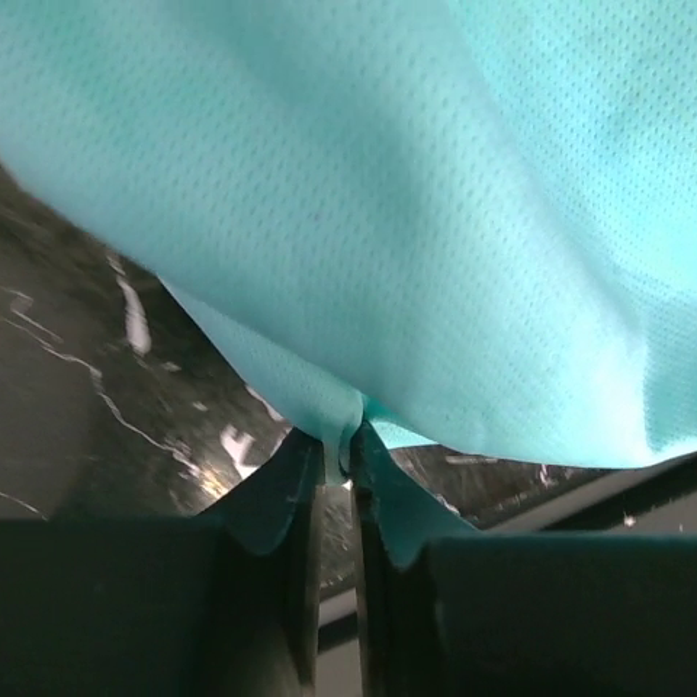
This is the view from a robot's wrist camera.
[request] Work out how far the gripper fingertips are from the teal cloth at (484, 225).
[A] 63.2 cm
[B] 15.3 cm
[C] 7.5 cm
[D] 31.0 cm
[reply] [C]
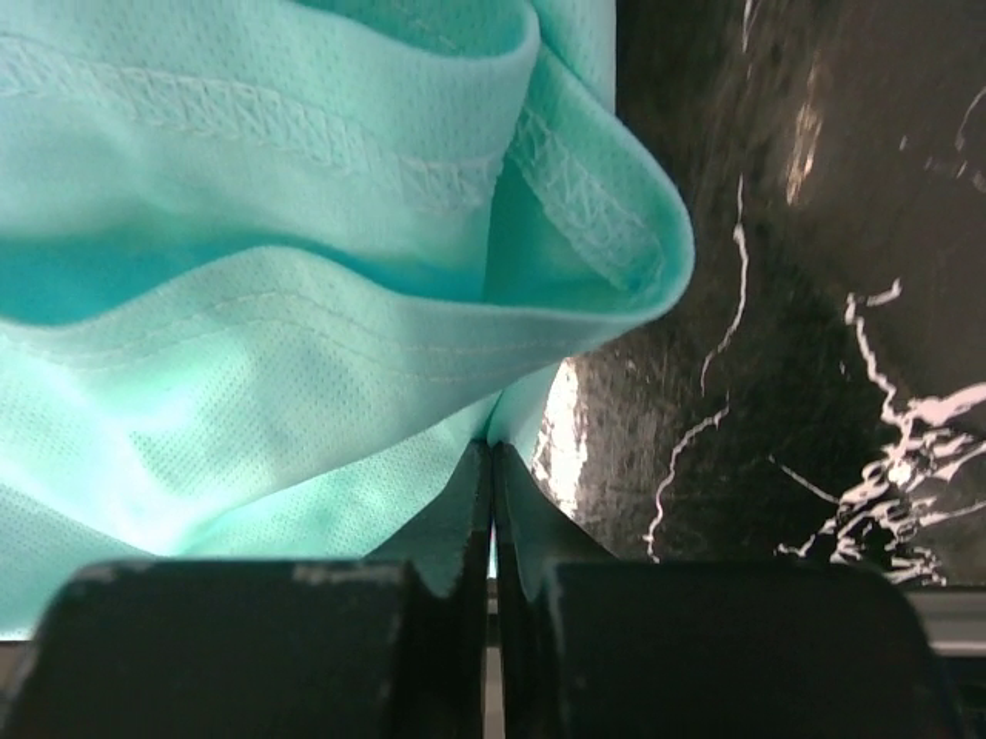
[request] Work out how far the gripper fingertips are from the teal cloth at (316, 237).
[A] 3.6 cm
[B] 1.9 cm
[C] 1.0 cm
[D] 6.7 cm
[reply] [D]
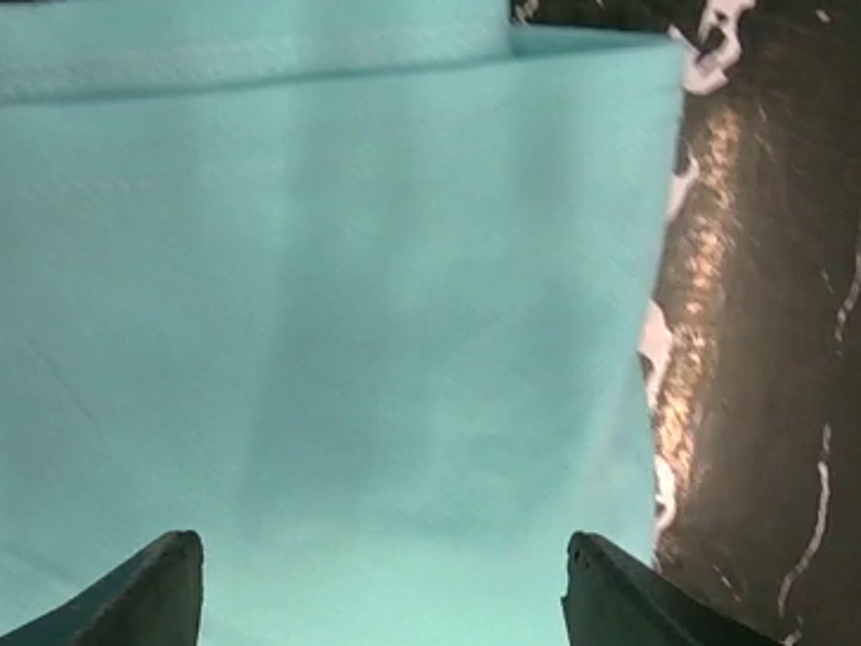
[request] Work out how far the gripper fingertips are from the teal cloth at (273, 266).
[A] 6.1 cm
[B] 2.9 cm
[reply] [A]
